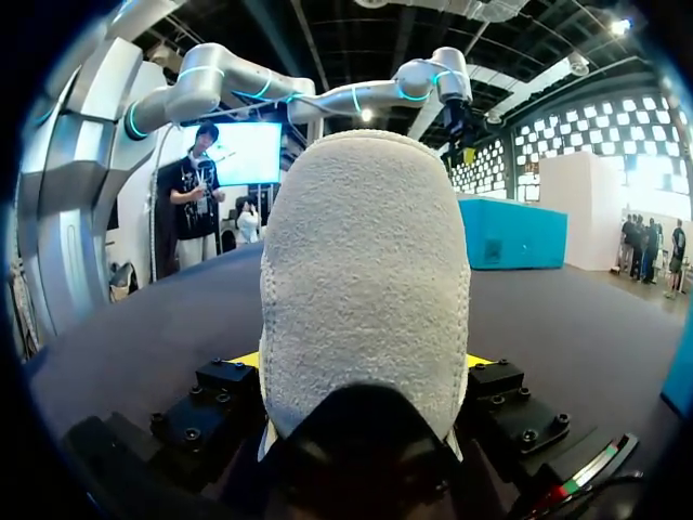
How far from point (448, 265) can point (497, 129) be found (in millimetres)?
7516

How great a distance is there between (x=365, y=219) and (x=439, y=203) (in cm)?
2.4

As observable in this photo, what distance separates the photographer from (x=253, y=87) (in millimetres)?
438

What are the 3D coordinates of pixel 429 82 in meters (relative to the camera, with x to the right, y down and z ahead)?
(0.190, -0.513, 0.463)

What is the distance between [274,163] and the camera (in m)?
1.917

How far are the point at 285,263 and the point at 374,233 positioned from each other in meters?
0.026

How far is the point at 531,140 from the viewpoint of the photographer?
3942 millimetres

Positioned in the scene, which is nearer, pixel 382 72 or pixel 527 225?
pixel 527 225

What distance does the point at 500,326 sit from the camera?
0.645 ft

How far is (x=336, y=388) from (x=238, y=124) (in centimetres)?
242.6

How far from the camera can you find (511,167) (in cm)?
486.2

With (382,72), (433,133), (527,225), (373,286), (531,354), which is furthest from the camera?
(433,133)

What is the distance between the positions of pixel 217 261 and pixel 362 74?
5.594 m

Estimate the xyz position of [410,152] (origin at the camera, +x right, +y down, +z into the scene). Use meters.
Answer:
(0.016, -0.037, 0.066)

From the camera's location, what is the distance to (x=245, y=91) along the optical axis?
44.3 cm

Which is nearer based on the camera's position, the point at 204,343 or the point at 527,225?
the point at 204,343

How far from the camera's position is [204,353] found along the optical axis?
0.481 ft

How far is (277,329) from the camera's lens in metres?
0.059

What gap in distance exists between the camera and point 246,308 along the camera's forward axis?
0.243 m

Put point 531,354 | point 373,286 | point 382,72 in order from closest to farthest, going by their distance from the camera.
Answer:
point 373,286, point 531,354, point 382,72

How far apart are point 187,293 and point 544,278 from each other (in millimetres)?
626

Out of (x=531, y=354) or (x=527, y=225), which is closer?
(x=531, y=354)

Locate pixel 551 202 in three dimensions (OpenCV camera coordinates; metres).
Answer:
(4.381, -1.479, 3.725)
